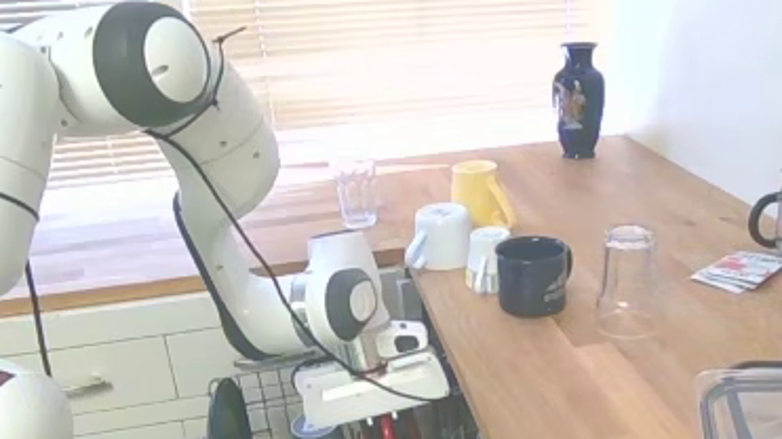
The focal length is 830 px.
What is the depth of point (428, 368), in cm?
110.6
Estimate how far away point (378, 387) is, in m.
1.108
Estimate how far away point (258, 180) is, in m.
0.826
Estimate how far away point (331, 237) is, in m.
1.042
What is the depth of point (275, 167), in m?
0.830
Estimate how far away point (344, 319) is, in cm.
96.6
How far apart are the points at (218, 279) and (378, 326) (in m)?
0.225
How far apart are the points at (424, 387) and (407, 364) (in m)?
0.039
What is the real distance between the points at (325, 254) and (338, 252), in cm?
1.6
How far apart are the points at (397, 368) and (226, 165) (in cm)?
40.5
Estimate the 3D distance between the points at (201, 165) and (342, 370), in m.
0.384
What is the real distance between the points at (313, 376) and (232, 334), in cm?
15.3
